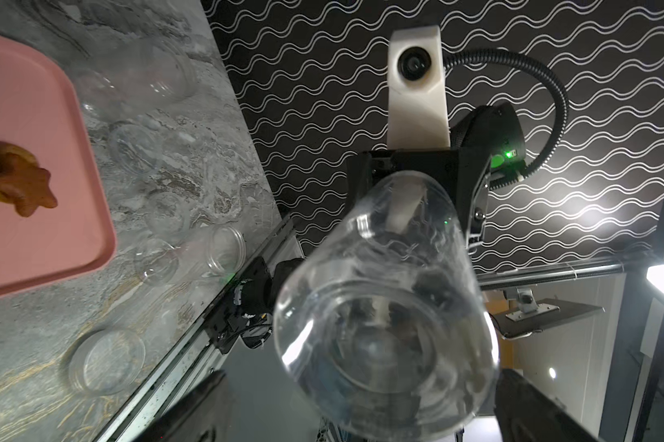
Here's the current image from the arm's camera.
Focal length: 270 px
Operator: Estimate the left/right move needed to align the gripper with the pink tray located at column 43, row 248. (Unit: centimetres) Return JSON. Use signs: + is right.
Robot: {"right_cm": -31.6}
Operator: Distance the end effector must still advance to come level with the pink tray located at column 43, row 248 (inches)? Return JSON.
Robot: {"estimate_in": 6.7}
